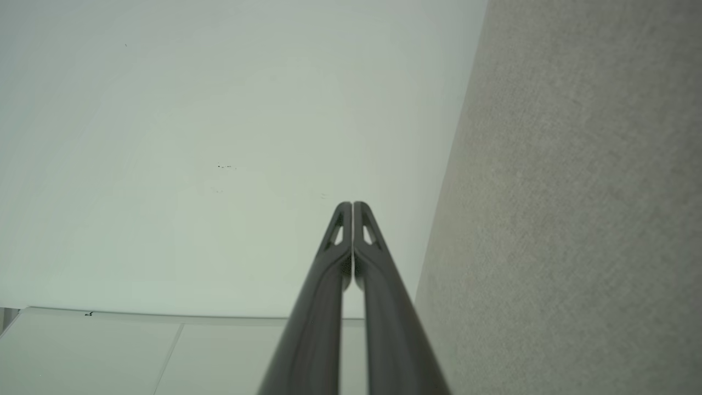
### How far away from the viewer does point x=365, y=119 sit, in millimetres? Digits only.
598

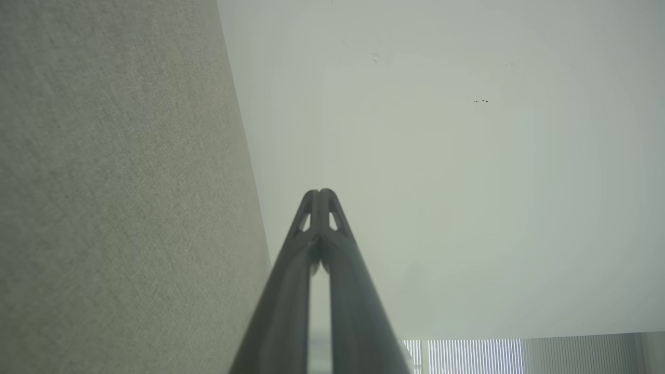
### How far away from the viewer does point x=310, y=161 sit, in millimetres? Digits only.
688

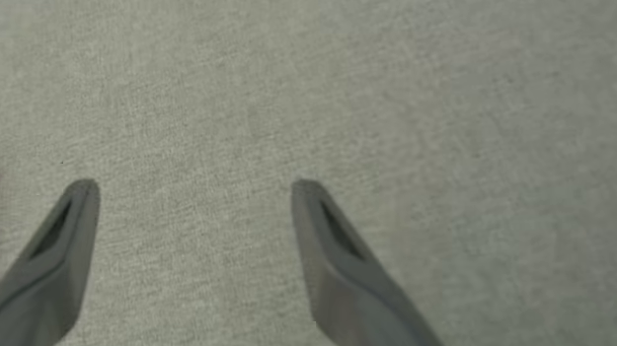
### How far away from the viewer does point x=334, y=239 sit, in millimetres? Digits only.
92

